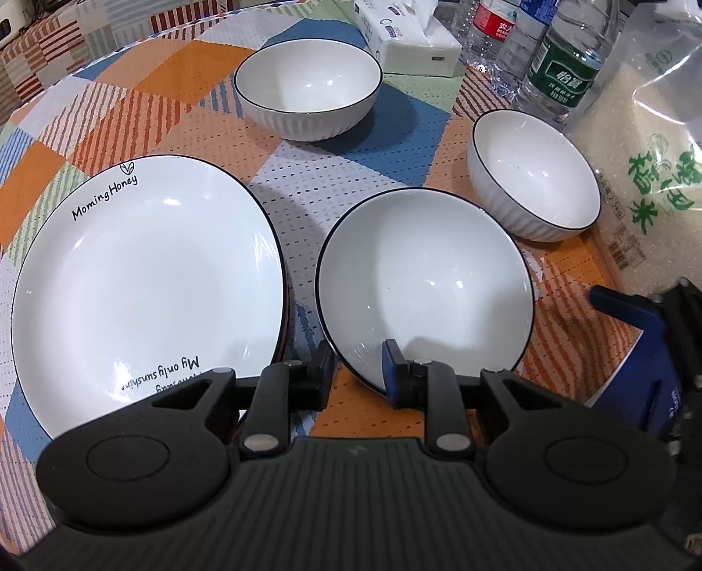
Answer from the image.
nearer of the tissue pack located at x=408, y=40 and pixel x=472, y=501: pixel x=472, y=501
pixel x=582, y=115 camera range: 9.0 inches
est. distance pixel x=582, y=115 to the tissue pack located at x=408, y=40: 7.7 inches
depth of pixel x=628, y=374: 7.9 inches
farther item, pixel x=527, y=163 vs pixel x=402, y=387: pixel x=527, y=163
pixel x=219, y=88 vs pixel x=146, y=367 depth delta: 5.1 inches
